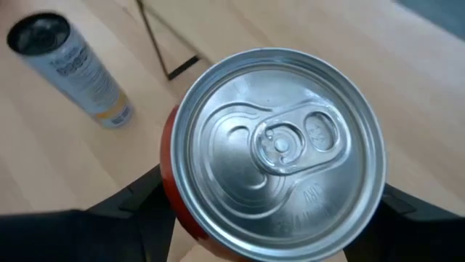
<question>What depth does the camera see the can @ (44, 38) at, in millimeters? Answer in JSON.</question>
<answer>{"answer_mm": 215}</answer>
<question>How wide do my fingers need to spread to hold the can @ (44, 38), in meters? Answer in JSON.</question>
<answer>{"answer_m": 0.052}</answer>
